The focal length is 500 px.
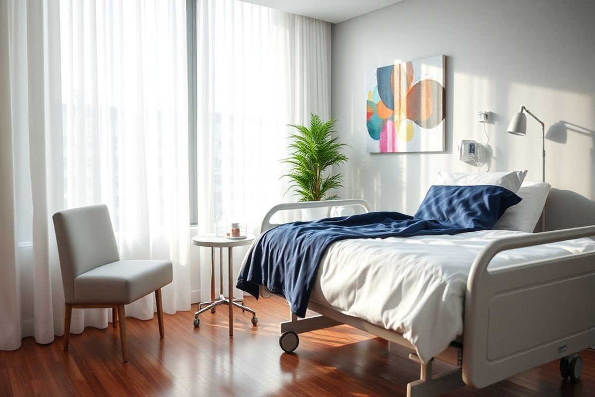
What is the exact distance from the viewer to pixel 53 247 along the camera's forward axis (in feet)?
11.2

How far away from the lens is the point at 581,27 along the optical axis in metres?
3.13

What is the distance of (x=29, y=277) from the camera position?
3.40 metres

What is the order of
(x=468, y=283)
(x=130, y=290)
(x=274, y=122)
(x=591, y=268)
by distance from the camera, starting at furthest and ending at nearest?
(x=274, y=122)
(x=130, y=290)
(x=591, y=268)
(x=468, y=283)

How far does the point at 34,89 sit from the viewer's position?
3.22 meters

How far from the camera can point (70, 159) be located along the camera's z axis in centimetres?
347

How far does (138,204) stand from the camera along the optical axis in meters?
3.74

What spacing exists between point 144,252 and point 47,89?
1.32 m

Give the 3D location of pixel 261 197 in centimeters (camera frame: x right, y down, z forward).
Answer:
(-32, -1, 452)

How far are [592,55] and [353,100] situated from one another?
83.6 inches

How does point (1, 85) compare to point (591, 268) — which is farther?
point (1, 85)

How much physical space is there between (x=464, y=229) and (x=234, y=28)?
2.62m

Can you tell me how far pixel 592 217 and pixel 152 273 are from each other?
9.10 ft

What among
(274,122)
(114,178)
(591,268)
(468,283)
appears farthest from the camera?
(274,122)

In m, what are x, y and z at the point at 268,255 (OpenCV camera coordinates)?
(-0.16, 0.33, 2.92)

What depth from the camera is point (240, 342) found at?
3234 millimetres

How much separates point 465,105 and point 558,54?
0.73m

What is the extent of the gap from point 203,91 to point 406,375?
2684 millimetres

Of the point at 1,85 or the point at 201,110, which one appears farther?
the point at 201,110

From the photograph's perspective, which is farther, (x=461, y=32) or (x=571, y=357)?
(x=461, y=32)

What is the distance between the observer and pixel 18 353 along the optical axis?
10.00 feet

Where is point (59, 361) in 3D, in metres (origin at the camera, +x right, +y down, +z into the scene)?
(-1.37, 0.94, 2.90)

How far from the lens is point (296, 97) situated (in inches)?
187
